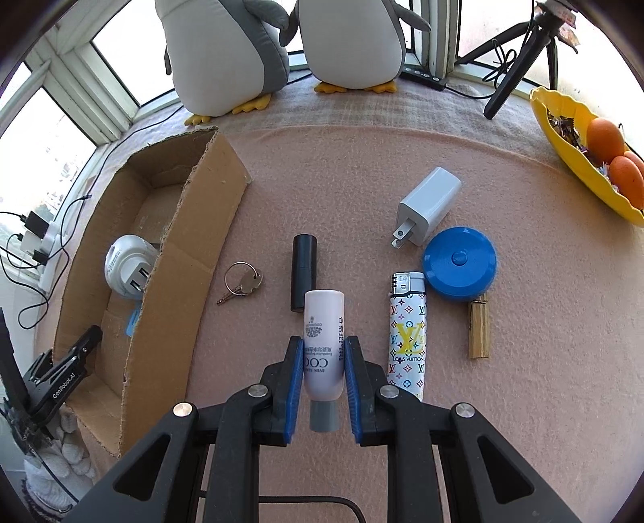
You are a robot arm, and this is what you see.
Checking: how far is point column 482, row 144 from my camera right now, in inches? 7.3
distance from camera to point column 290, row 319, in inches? 6.5
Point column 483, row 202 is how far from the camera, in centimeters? 16.7
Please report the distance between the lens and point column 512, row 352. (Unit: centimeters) 12.8
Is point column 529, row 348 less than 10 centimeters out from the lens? No.
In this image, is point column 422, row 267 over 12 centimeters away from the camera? Yes.
